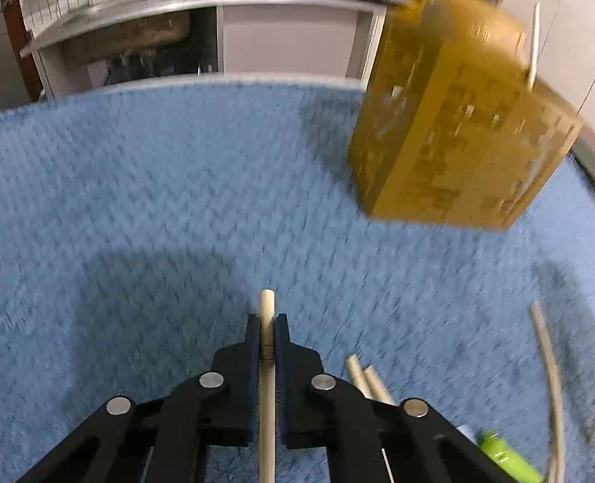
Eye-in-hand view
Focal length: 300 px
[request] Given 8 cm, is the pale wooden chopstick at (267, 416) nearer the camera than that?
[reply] no
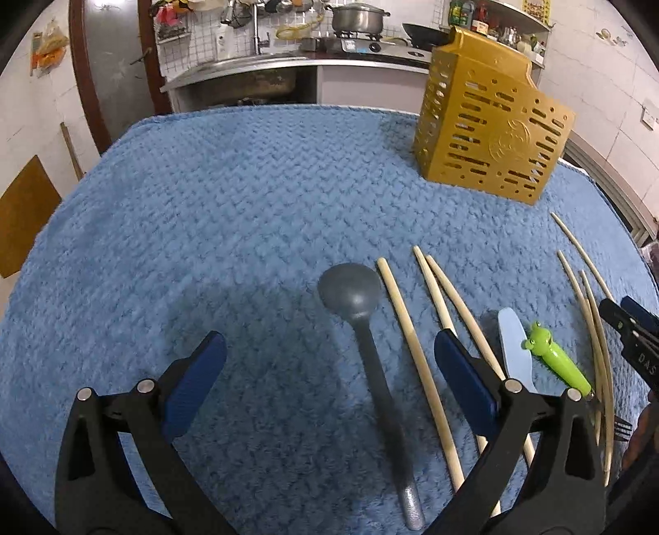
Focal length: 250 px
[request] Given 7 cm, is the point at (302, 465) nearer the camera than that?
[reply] no
